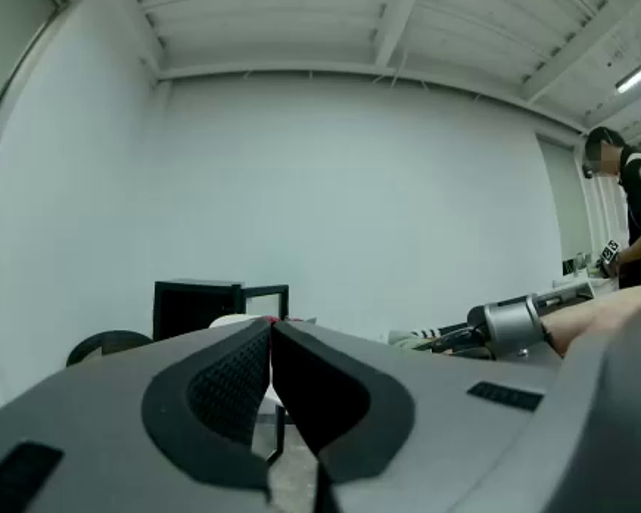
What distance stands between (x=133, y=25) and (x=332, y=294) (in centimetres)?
238.8

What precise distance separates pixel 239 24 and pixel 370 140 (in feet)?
4.58

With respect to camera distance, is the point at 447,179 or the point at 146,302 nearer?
the point at 146,302

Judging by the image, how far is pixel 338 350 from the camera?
90 millimetres

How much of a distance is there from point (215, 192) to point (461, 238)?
196.8cm

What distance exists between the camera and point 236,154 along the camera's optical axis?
142.2cm

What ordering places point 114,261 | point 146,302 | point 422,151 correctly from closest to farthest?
point 114,261 < point 146,302 < point 422,151

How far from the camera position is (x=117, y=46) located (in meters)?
0.65

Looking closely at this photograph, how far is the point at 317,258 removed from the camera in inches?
60.34

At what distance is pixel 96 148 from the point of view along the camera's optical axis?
2.616ft

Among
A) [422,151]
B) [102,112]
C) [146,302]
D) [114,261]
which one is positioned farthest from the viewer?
[422,151]

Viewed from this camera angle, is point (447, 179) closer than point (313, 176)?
No

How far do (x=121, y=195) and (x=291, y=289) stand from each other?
4.507 feet

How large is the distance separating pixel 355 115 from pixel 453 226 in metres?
1.20

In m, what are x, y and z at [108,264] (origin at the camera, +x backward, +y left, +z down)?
(-1.051, 1.350, 0.119)

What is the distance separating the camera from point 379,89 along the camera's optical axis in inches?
65.69

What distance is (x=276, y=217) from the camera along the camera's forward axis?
1.48 meters

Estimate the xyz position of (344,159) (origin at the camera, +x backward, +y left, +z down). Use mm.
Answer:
(-1585, -198, -715)

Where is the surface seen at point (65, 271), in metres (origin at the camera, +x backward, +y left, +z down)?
(-0.710, 1.299, 0.160)

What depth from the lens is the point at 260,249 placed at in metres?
1.45

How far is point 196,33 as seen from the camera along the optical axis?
100.5 cm

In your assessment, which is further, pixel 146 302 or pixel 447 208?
pixel 447 208

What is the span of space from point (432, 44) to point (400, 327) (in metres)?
2.31
